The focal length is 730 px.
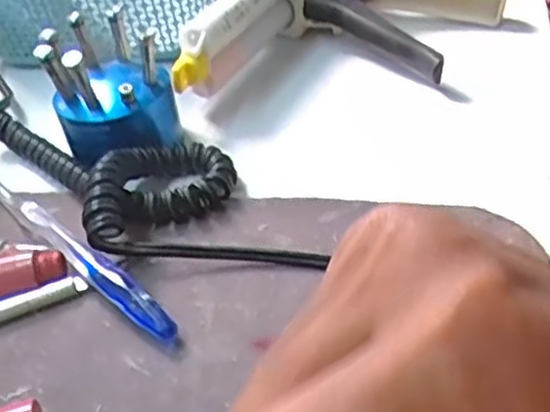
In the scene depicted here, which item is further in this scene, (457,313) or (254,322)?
(254,322)

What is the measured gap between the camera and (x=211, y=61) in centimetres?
39.2

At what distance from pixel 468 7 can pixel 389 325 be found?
1.157 ft

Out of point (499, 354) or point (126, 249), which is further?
point (126, 249)

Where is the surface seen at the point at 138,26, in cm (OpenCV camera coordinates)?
(-8.2, -10.8, 44.3)

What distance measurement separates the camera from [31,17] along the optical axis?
17.66 inches

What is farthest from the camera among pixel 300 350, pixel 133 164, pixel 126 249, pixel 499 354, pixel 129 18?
pixel 129 18

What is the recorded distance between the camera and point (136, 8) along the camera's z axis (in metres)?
0.435

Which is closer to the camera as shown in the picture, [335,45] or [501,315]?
[501,315]

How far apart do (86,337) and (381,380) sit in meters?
0.192

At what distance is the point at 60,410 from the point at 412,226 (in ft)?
0.566

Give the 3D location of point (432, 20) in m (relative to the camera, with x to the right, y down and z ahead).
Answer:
(0.100, -0.117, 0.458)

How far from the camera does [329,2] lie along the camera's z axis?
0.436m

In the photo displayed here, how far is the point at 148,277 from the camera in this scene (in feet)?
1.024

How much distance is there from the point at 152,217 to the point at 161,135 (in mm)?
59

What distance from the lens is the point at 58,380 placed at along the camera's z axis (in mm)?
275

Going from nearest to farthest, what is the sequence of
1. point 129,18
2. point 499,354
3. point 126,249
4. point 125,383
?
point 499,354
point 125,383
point 126,249
point 129,18

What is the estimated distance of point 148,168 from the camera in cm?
35.9

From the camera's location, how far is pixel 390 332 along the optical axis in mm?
132

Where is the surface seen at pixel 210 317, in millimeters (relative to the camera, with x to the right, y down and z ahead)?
(-25, 44, 288)

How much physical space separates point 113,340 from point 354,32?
0.779 ft

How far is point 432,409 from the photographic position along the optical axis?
12.0 centimetres

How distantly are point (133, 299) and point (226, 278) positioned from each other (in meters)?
0.040
